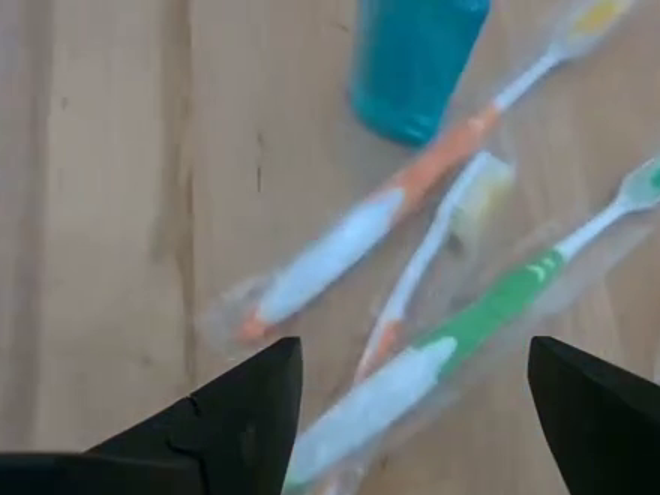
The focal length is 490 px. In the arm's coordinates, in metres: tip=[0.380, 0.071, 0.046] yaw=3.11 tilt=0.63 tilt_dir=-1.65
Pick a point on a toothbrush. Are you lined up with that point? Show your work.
Toothbrush: at (387, 395)
Going straight down, the gripper lands at: (401, 365)
Gap right in the picture ≈ -0.004 m
Gap up in the picture ≈ -0.008 m
Picture right, in the arm's axes = (cos(yaw), sin(yaw)) = (cos(3.11), sin(3.11)) = (-1.000, 0.032)
Picture up, in the arm's axes = (-sin(yaw), cos(yaw)) = (-0.032, -1.000)
Move = gap right · picture right + gap up · picture up = -0.004 · (-1.000, 0.032) + (-0.008) · (-0.032, -1.000) = (0.004, 0.008) m
New position = tip + move = (0.380, 0.071) + (0.004, 0.008) = (0.384, 0.079) m
Distance to move = √(0.004² + 0.008²) = 0.009 m
Lined up (within 0.02 m)? 0.009 < 0.02, so yes
